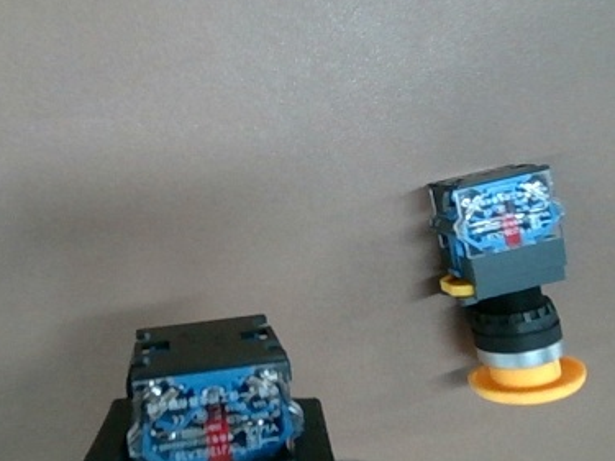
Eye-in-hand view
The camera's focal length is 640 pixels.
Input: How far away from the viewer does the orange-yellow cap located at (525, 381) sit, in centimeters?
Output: ~21.8 cm
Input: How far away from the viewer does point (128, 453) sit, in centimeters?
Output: ~13.5 cm
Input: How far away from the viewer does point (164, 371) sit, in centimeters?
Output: ~12.8 cm
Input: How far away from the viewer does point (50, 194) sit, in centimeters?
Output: ~21.4 cm
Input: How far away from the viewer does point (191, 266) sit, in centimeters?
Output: ~22.5 cm
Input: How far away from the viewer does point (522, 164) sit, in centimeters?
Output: ~23.5 cm
